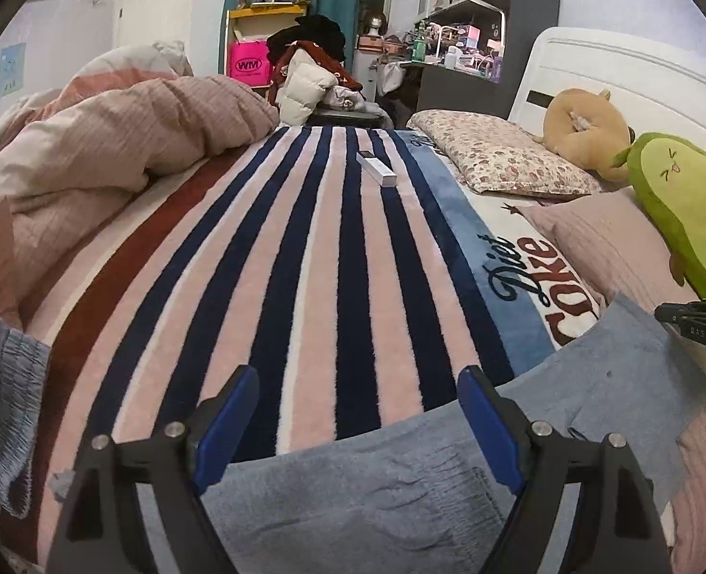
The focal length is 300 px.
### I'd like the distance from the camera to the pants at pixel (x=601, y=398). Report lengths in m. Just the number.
0.194

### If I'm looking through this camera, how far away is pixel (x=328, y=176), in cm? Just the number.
52.9

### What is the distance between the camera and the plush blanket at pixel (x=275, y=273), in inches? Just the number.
12.3

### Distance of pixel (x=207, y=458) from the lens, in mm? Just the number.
64

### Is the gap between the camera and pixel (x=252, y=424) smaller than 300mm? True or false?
True.

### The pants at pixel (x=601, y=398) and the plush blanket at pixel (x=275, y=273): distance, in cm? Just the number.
36.7

